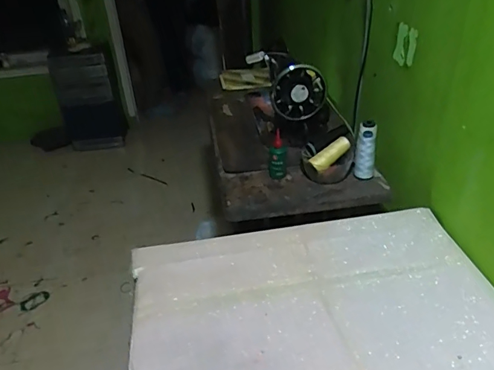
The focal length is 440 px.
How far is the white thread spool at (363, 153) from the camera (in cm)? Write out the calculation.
Endpoints: (367, 120), (363, 180)
Real span ≈ 14.2 cm
Span in pixels = √((367 − 363)² + (180 − 120)²) = 60 px
Depth = focal length × real span / span in pixels = 440 × 14.2 / 60 = 104.1 cm
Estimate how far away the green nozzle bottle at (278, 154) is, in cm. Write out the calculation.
Endpoints: (277, 128), (277, 180)
Real span ≈ 12.5 cm
Span in pixels = 180 − 128 = 52 px
Depth = focal length × real span / span in pixels = 440 × 12.5 / 52 = 105.8 cm
